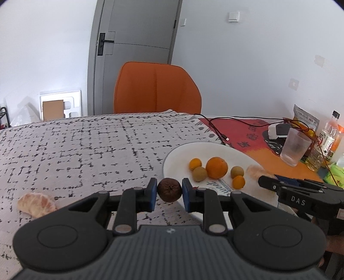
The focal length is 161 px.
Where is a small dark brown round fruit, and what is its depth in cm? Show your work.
Position in the image: (169, 190)
Edge pixels: (164, 178), (174, 201)
Apparent span = √((174 - 164)² + (201 - 178)²) = 25 px
Physical span ≈ 2.1 cm
Distance = focal length × physical span / apparent span = 161 × 2.1 / 25 = 13.5 cm
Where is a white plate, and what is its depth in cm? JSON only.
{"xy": [178, 157], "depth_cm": 28.2}
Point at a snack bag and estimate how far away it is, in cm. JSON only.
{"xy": [305, 116], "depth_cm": 48.8}
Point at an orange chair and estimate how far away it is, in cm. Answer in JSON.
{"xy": [157, 88], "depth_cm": 77.5}
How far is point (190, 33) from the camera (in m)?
1.239
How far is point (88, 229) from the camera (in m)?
0.053
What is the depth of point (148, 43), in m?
1.409
